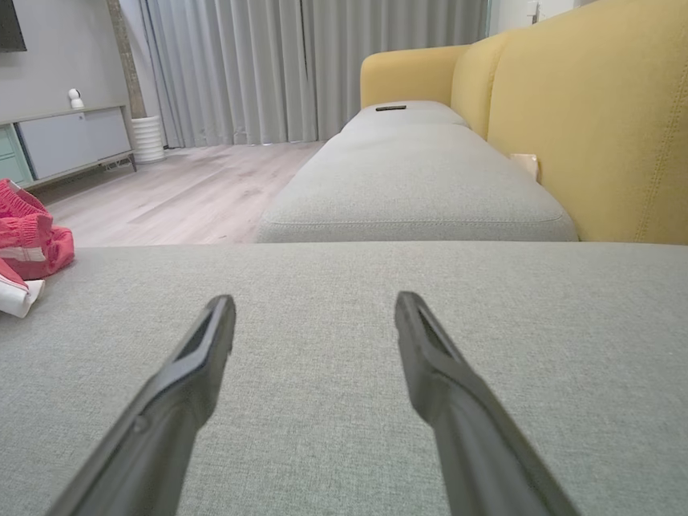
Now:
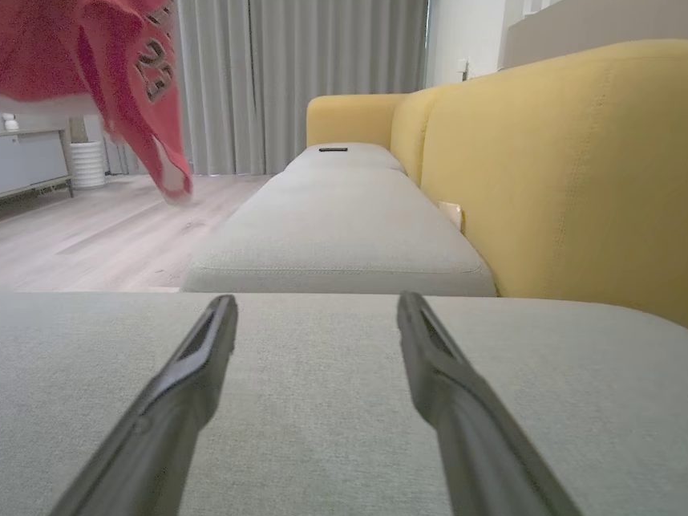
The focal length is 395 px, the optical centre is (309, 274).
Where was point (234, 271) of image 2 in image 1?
[304, 226]
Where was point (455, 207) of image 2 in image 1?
[529, 157]
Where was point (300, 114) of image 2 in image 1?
[352, 77]
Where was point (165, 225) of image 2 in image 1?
[225, 193]
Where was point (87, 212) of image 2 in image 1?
[151, 184]
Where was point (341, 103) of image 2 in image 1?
[397, 59]
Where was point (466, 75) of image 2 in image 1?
[536, 18]
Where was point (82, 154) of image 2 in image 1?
[143, 129]
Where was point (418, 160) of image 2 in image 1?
[484, 112]
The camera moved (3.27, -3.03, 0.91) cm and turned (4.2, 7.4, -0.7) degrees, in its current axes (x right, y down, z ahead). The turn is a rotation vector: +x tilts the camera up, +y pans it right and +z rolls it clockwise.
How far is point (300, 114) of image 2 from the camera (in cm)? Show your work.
Same point in image 1: (352, 77)
Lens distortion: small
Corrected for the turn = (352, 77) rotated by (-4.2, -7.4, 0.7) degrees = (302, 113)
Shift in x = 302 - 300 = 2 px, too small to triangulate
Depth by eye ≈ 373.9 cm
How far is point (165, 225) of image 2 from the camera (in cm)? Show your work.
Same point in image 1: (225, 193)
Lens distortion: small
Corrected for the turn = (225, 193) rotated by (-4.2, -7.4, 0.7) degrees = (172, 219)
Shift in x = 172 - 165 = 7 px, too small to triangulate
Depth by eye ≈ 224.8 cm
